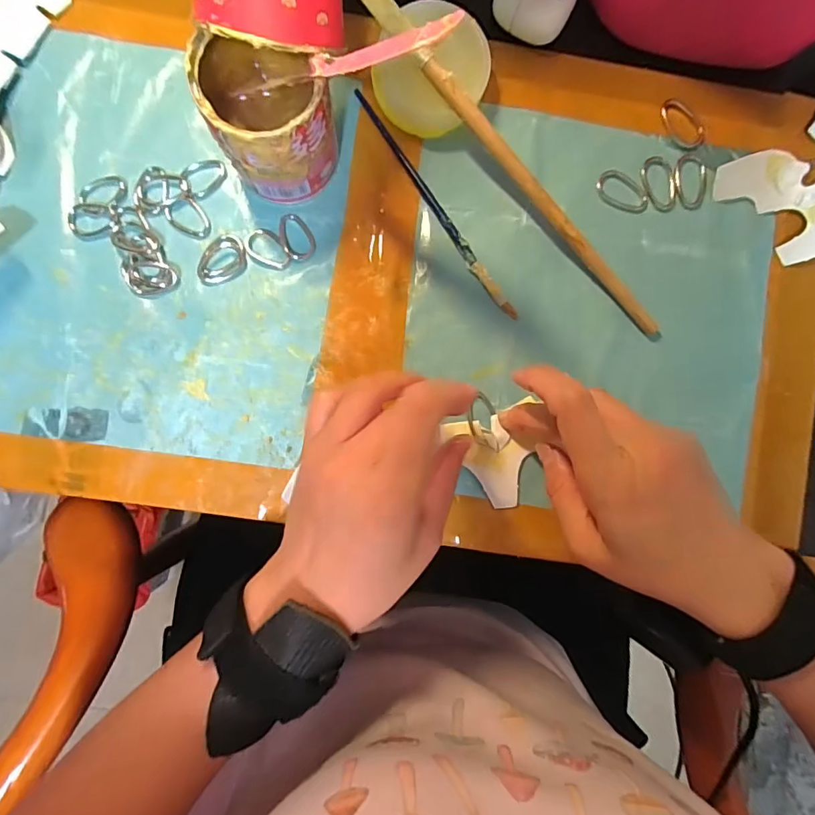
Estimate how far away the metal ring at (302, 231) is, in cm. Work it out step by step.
Edges: (297, 215), (297, 261)
Actual size across the view ≈ 2.8 cm
Size in pixels = 261 − 215 = 46 px
Focal length ≈ 470 px
Depth = focal length × actual size ÷ size in pixels = 470 × 2.8 ÷ 46 = 28.6 cm
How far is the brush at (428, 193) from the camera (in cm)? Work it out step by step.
Edges: (355, 94), (512, 318)
Actual size across the view ≈ 16.9 cm
Size in pixels = √((512 − 355)² + (318 − 94)²) = 274 px
Depth = focal length × actual size ÷ size in pixels = 470 × 16.9 ÷ 274 = 29.0 cm
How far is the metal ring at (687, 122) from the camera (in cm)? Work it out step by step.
Edges: (663, 102), (699, 148)
Actual size across the view ≈ 3.7 cm
Size in pixels = √((699 − 663)² + (148 − 102)²) = 58 px
Depth = focal length × actual size ÷ size in pixels = 470 × 3.7 ÷ 58 = 30.0 cm
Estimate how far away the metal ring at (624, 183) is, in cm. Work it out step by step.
Edges: (598, 178), (647, 207)
Actual size across the view ≈ 3.6 cm
Size in pixels = √((647 − 598)² + (207 − 178)²) = 57 px
Depth = focal length × actual size ÷ size in pixels = 470 × 3.6 ÷ 57 = 29.7 cm
